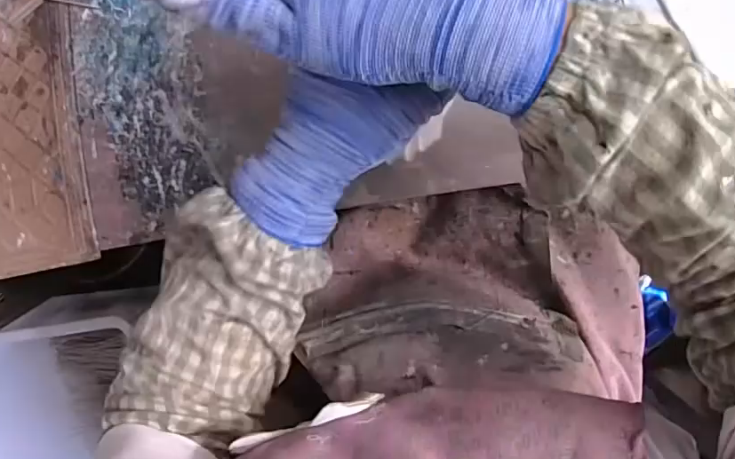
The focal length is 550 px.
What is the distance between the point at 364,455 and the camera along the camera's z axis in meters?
0.24

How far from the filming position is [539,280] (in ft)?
1.49

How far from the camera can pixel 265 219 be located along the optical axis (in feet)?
0.94

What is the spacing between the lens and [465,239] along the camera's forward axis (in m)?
0.49

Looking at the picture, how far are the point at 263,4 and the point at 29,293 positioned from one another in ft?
2.35

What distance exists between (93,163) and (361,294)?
0.26 meters

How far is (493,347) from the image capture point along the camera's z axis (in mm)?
373

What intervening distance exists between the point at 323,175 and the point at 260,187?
0.04m

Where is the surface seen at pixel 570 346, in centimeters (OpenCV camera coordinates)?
(16.3, 9.1, 40.8)

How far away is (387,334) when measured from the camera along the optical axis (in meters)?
0.39

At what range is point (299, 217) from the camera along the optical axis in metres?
0.29

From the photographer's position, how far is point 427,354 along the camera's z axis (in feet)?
1.19

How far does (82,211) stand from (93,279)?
1.310 ft

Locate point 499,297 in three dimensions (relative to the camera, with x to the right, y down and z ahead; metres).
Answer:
(0.109, 0.055, 0.438)

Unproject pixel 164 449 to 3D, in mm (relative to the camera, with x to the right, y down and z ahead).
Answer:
(-112, 122, 272)

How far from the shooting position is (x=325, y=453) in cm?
24.7
